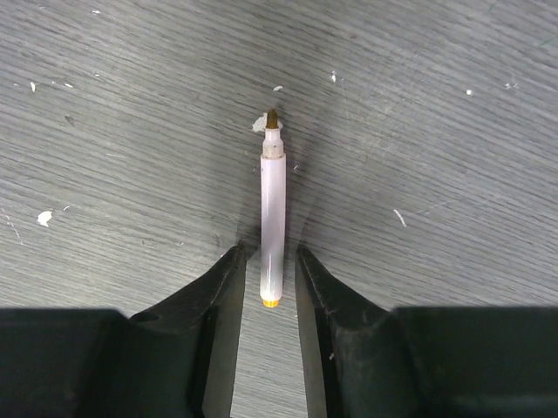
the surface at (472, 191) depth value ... 12.9 cm
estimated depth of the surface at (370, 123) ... 11.8 cm
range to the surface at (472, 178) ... 12.7 cm
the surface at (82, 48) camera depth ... 11.1 cm
